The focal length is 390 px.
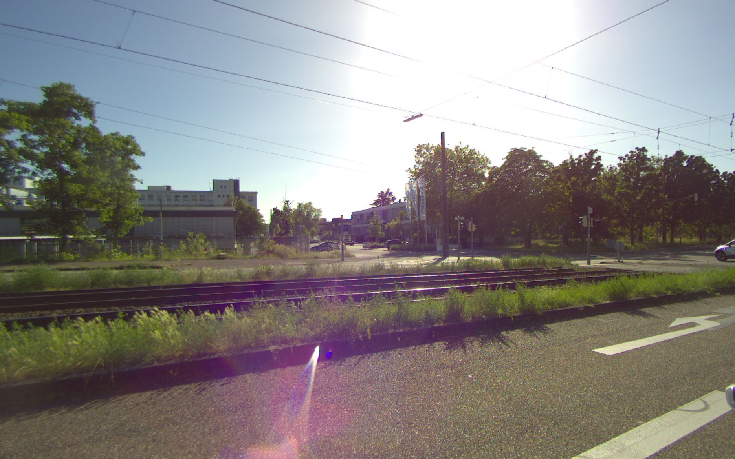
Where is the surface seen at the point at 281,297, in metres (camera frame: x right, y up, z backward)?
(-1.90, -1.46, -8.55)

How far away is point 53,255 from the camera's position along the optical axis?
20810 millimetres

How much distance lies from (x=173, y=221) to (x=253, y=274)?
118ft

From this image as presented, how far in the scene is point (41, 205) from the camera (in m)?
22.5

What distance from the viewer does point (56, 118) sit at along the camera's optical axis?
21.4 meters

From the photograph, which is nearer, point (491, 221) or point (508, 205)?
point (508, 205)

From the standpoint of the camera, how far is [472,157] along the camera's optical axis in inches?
2481

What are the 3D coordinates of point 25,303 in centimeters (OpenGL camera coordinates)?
(-660, -138, -750)

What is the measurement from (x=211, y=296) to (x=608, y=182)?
51.9 m

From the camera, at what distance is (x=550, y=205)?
46885mm

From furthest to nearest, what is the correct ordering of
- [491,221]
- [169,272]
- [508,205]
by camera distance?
[491,221]
[508,205]
[169,272]

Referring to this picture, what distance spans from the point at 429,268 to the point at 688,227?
71.8m

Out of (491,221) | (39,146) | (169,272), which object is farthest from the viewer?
(491,221)

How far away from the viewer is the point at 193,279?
11270 mm

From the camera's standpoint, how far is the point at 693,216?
210 ft

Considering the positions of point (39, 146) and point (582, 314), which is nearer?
point (582, 314)

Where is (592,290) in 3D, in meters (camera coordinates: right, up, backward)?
(5.03, -1.30, -8.57)

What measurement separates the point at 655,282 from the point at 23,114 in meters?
26.9

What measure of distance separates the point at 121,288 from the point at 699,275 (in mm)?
15804

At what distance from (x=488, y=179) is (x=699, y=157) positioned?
117 ft

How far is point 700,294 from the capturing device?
32.3 ft

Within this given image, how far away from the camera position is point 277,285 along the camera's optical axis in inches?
451

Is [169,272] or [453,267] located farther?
[453,267]
